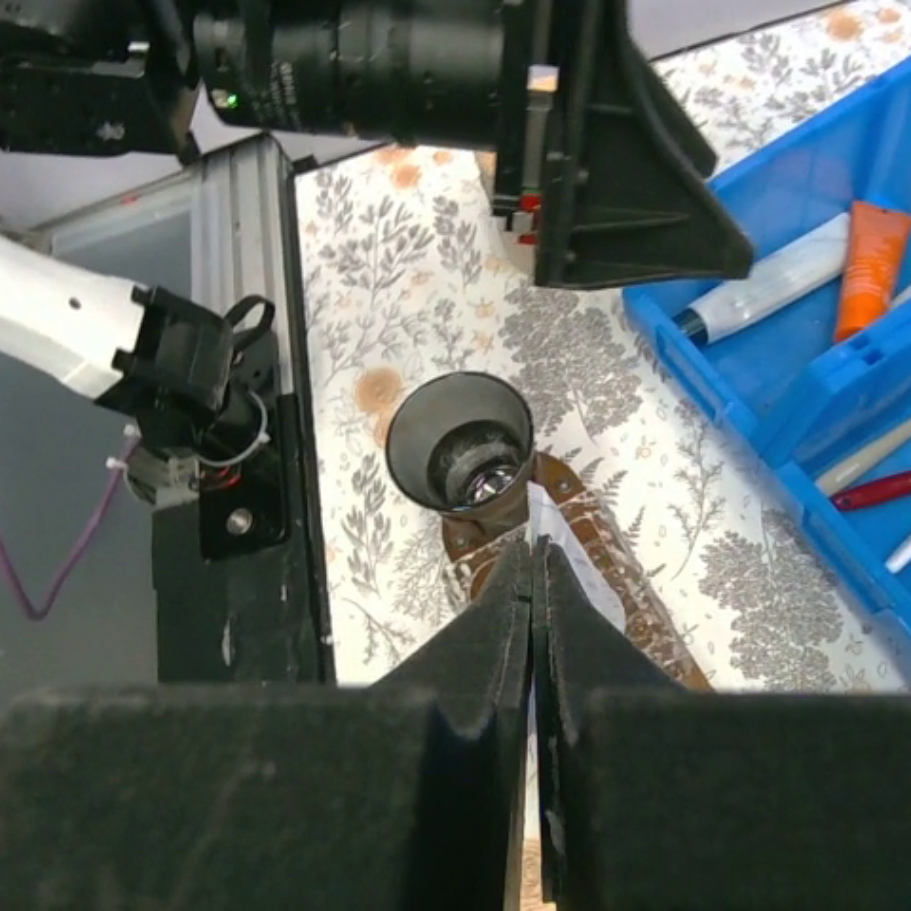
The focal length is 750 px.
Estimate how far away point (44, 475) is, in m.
0.619
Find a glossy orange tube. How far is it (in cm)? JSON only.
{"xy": [879, 228], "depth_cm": 52.7}
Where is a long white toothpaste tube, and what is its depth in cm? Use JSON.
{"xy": [809, 260], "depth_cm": 53.4}
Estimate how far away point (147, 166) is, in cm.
72.4
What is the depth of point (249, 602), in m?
0.537
